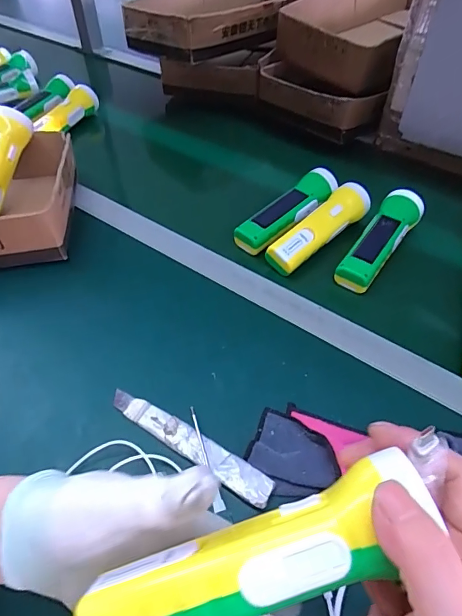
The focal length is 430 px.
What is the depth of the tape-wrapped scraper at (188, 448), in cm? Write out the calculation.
Endpoints: (116, 390), (269, 498)
Real size ≈ 17.0 cm
Size in pixels = sqrt((269 - 116)^2 + (498 - 390)^2) = 187 px
Distance from the camera = focal length * real size / size in pixels = 430 * 17.0 / 187 = 39.1 cm
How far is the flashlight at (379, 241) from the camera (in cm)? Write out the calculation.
Endpoints: (414, 191), (346, 289)
Real size ≈ 15.4 cm
Size in pixels = sqrt((414 - 346)^2 + (289 - 191)^2) = 119 px
Distance from the camera = focal length * real size / size in pixels = 430 * 15.4 / 119 = 55.6 cm
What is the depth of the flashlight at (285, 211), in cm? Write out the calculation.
Endpoints: (238, 247), (333, 174)
Real size ≈ 16.4 cm
Size in pixels = sqrt((333 - 238)^2 + (247 - 174)^2) = 120 px
Distance from the camera = focal length * real size / size in pixels = 430 * 16.4 / 120 = 58.8 cm
